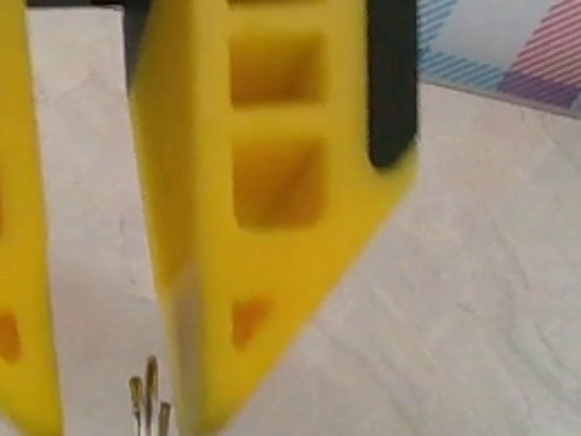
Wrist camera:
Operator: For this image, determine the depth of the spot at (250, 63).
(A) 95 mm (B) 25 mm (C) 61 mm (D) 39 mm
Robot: A
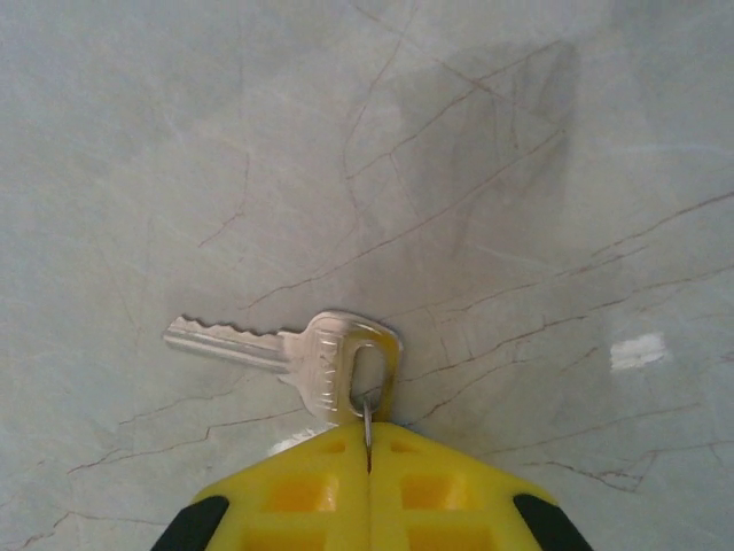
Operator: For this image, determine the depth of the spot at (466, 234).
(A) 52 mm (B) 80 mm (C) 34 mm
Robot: B
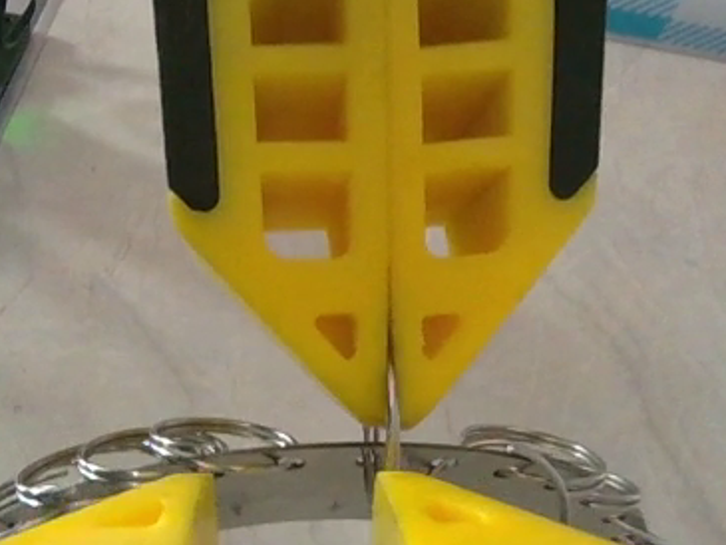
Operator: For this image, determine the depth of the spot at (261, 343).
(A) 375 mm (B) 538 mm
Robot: A
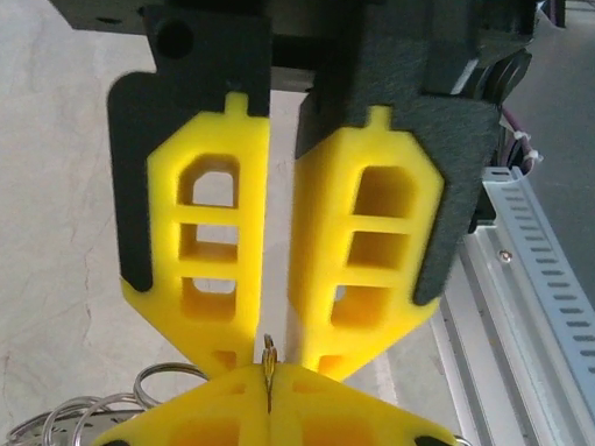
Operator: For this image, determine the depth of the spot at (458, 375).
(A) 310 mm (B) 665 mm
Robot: A
